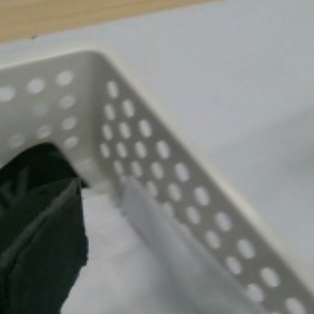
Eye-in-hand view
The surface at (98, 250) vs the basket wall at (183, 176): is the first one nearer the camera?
no
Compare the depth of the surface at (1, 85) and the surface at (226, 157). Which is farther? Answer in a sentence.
I think the surface at (226, 157).
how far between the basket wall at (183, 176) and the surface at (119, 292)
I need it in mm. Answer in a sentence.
I'd say 73mm.
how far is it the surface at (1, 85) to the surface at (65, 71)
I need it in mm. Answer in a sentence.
I'd say 31mm.
